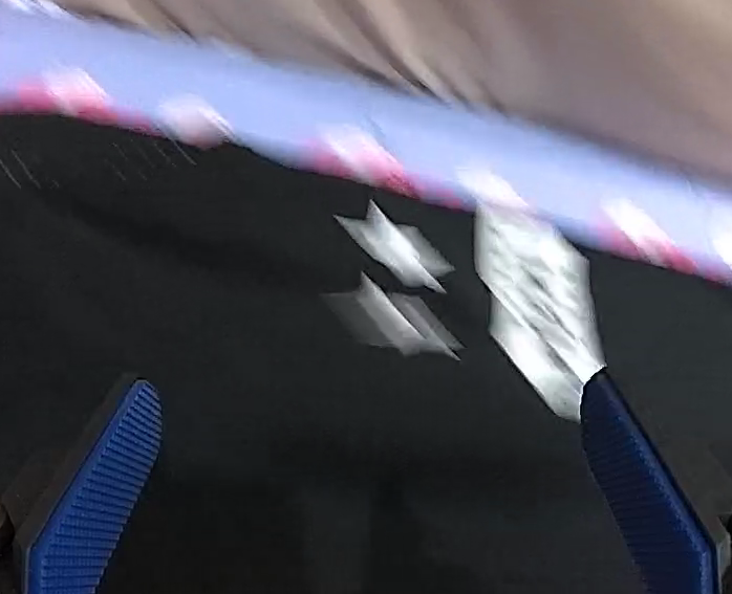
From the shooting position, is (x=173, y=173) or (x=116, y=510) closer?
(x=116, y=510)

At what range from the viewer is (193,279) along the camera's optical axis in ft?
0.849

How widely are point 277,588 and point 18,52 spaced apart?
35.1 cm

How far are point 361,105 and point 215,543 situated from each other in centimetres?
28.9

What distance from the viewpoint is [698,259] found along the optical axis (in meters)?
0.357

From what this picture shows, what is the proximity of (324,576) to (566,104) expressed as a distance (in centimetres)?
39.4

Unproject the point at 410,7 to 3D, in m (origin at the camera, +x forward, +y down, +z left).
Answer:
(0.450, -0.214, -0.033)

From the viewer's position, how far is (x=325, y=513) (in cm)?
20.1

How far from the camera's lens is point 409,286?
286 millimetres

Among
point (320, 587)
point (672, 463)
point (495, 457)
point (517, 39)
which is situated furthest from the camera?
point (517, 39)

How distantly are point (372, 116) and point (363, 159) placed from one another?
0.049m

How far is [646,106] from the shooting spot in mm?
456

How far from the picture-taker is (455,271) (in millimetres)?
300

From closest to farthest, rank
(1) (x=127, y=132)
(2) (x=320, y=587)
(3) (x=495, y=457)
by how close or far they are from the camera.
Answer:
1. (2) (x=320, y=587)
2. (3) (x=495, y=457)
3. (1) (x=127, y=132)

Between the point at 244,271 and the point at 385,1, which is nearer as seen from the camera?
the point at 244,271

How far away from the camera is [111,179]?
0.287 metres

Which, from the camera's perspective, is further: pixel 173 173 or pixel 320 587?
pixel 173 173

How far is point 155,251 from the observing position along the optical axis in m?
0.264

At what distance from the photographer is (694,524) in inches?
2.87

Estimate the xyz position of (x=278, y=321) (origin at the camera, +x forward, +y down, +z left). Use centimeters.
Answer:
(25.4, 1.0, 3.4)

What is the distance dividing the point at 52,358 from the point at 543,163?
0.304m

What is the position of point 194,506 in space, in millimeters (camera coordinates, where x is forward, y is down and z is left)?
(191, 66, 53)

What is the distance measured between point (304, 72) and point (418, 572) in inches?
12.71
